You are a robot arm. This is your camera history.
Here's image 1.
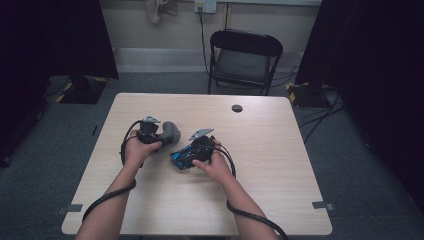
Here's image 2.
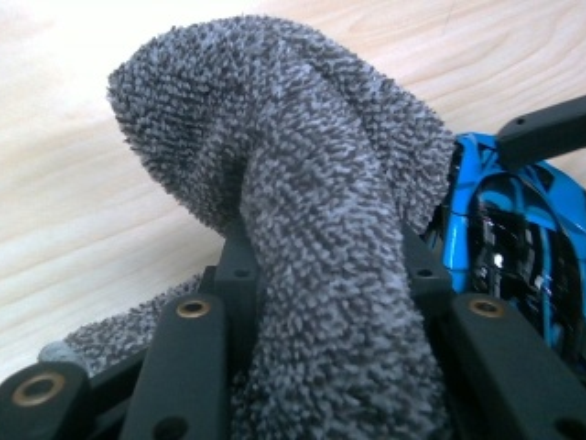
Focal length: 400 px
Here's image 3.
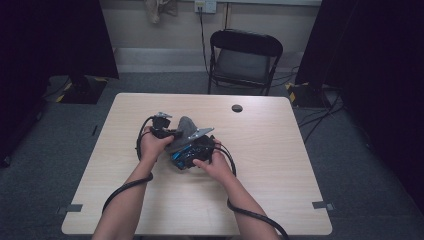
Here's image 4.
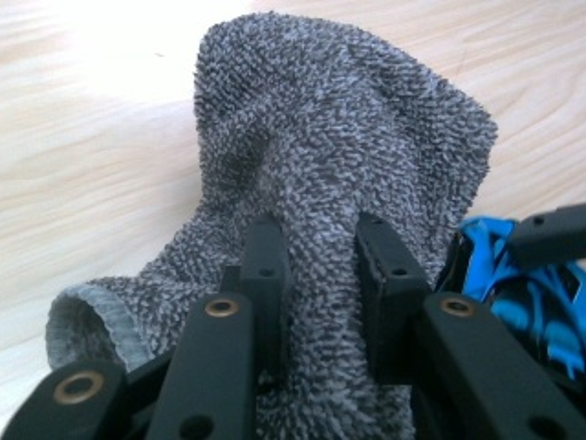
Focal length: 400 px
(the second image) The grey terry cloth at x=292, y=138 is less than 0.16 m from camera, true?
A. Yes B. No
A
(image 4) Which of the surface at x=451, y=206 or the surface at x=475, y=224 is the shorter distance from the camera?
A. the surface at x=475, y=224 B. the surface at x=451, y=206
B
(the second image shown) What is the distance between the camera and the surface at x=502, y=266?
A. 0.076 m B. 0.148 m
B
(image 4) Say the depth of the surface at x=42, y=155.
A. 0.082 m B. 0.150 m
B
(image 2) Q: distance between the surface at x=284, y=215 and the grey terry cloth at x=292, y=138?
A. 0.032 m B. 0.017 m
B
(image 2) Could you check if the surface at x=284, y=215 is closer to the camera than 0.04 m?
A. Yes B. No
B
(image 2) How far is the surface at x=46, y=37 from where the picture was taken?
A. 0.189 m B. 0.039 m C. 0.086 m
A
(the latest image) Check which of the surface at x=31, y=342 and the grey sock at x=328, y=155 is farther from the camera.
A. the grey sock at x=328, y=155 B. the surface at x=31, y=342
B
